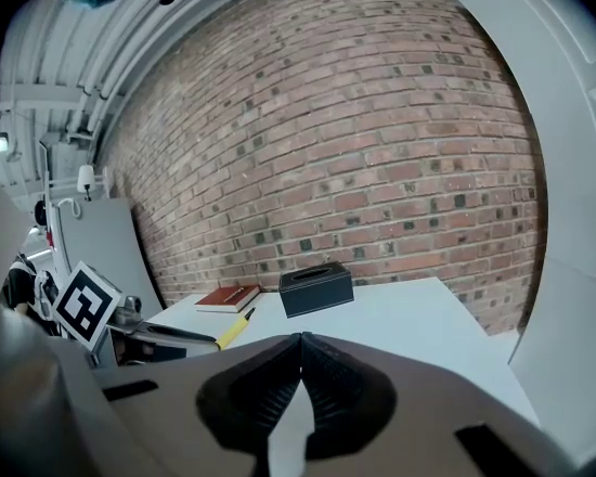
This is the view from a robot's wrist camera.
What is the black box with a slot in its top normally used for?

It looks like a tissue box cover, which is used to hold and dispense tissues.

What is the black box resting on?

A white table

Can you estimate how far the surface at <203, 194> is from the point located at <232, 330>, in centimetres? Just the number.

66.9

Depth reading at the point located at <232, 330>, in centimetres? Just the number.

19.0

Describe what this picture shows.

A wide-angle view past a gripper's dark fingertips shows a white table holding a black box, a reddish-brown book and a yellow item with a dark tip, in front of a brick wall.

